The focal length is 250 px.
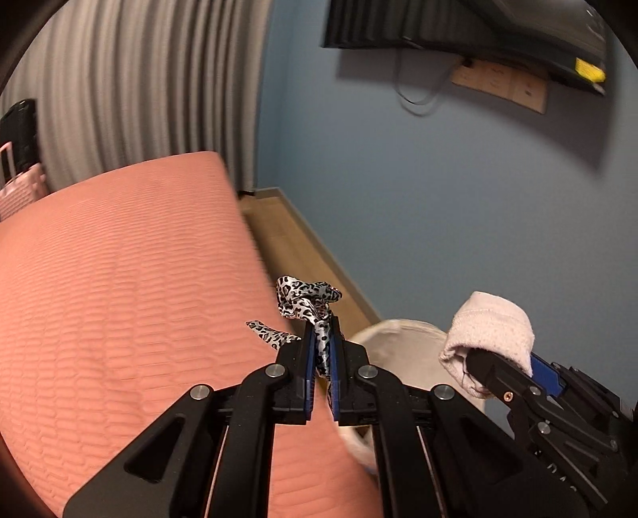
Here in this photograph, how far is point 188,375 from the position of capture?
0.899ft

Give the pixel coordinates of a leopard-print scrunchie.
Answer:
(309, 305)

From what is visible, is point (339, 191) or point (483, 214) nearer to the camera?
point (483, 214)

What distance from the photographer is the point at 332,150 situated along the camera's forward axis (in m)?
1.00

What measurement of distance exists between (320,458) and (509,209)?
1.931ft

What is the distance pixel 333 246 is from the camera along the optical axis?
3.885 ft

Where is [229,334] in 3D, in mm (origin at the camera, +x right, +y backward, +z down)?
(-141, -339, 111)

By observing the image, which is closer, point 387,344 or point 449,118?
point 387,344

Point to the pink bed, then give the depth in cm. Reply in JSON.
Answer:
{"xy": [120, 279], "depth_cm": 36.7}

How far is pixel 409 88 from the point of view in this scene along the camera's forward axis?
0.56m

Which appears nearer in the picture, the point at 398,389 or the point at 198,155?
the point at 398,389

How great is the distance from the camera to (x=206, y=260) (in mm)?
451

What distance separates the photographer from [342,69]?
774mm

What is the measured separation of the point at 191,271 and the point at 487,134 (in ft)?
2.31

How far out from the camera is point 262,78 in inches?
46.84

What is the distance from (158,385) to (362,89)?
39.33 inches

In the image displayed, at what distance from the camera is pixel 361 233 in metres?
0.96

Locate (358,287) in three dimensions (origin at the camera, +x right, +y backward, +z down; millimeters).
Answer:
(157, -1066, 118)

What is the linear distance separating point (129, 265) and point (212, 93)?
1.25 meters
